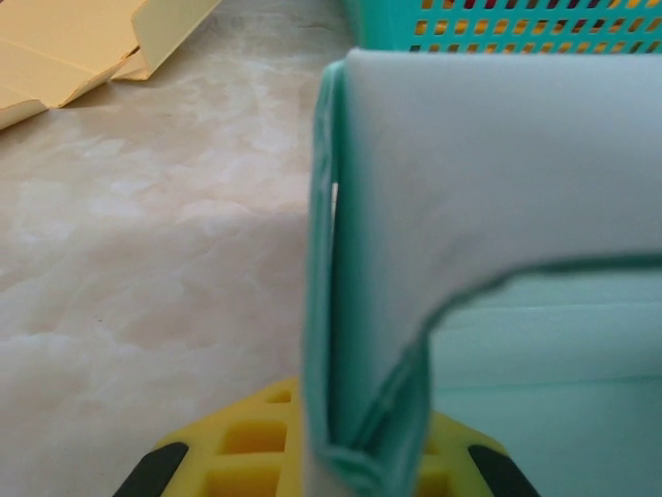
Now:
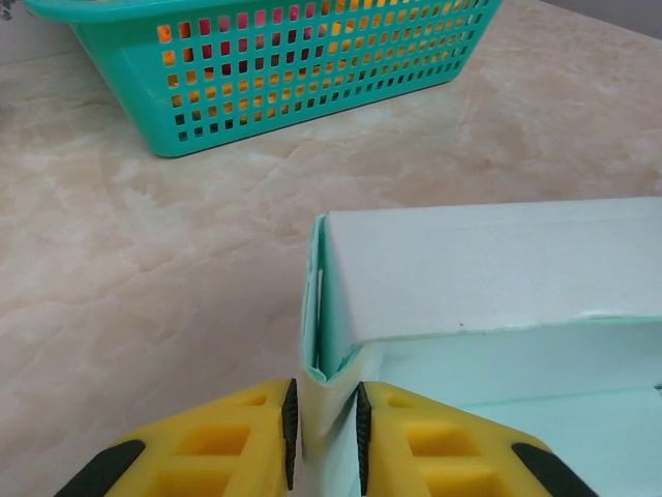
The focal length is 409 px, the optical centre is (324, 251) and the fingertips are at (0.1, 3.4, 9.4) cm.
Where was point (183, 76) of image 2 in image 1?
[440, 0]
